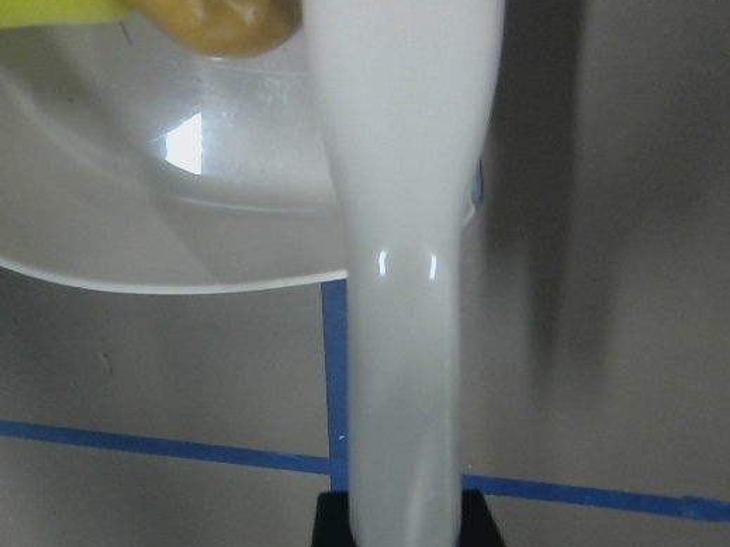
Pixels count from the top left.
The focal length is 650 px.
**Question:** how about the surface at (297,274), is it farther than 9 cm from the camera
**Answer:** Yes.

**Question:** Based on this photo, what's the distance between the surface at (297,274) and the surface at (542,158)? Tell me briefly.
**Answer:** Somewhere around 8.4 cm.

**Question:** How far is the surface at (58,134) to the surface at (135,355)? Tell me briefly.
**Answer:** Just about 9.5 cm.

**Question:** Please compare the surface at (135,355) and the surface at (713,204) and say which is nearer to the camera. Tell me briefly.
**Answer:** The nearer one is the surface at (713,204).

